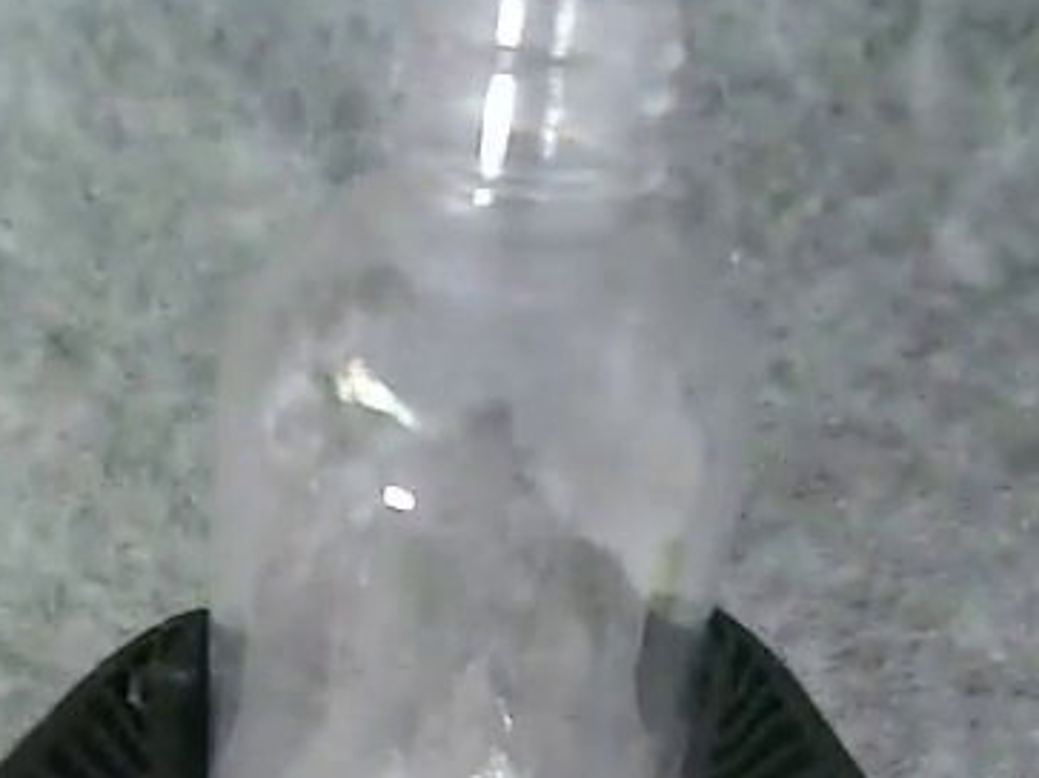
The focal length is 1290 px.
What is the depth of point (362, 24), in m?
0.120
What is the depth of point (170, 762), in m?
0.111
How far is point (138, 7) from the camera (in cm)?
12.1
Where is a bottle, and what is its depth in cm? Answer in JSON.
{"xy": [482, 424], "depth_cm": 12.3}
